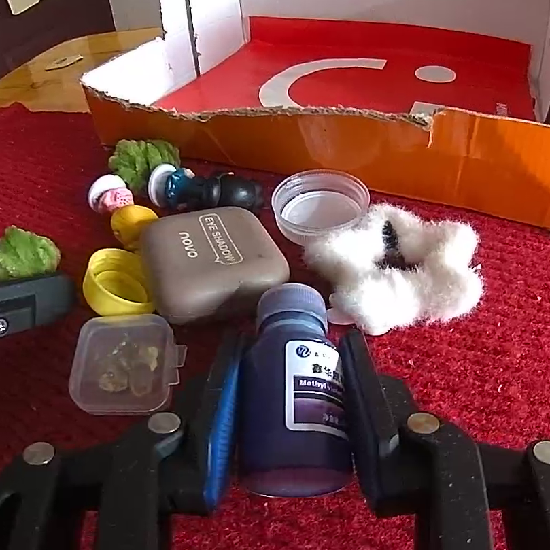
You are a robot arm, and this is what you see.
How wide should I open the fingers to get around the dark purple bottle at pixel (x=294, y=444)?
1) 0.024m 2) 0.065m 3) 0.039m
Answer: 1
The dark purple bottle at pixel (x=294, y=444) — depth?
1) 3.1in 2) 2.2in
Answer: 1
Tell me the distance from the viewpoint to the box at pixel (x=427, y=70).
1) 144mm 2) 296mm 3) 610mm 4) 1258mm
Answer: 2
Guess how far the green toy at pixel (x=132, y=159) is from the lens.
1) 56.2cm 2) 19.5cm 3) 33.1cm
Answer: 2
